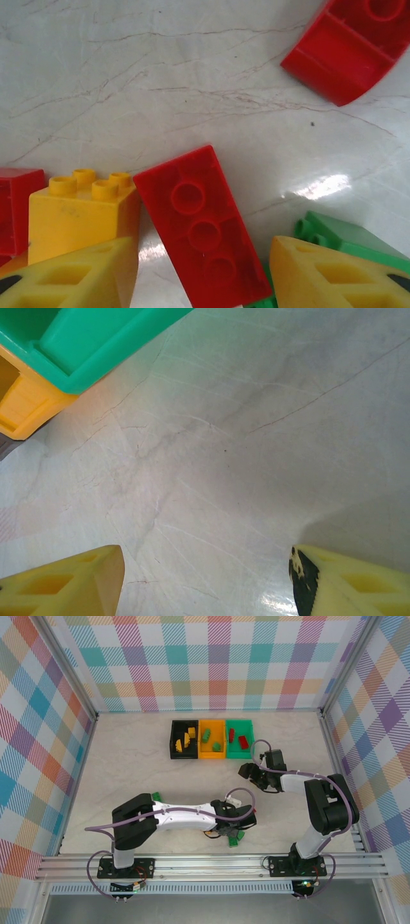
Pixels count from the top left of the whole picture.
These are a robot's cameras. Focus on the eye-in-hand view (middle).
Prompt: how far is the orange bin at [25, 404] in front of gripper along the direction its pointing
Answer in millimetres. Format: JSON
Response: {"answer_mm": 101}

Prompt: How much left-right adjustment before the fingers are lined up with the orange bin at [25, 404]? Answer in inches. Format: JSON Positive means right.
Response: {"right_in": -4.8}

